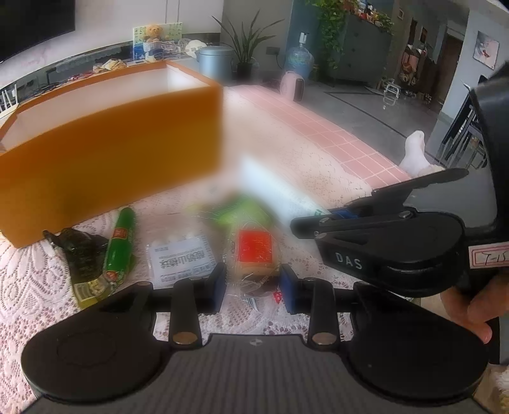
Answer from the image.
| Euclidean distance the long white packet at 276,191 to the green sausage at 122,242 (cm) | 15 |
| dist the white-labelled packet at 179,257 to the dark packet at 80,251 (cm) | 9 |
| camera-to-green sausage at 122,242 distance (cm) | 19 |
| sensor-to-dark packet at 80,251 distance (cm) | 17 |
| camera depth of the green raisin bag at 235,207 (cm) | 21 |
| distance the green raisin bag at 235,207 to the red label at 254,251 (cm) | 8 |
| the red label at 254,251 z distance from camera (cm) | 14 |
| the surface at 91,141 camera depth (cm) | 18 |
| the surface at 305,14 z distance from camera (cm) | 179 |
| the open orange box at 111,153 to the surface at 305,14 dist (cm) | 264 |
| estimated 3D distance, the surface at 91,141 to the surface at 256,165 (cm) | 16 |
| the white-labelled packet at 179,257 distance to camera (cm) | 19 |
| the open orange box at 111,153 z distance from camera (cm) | 20 |
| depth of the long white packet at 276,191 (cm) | 21 |
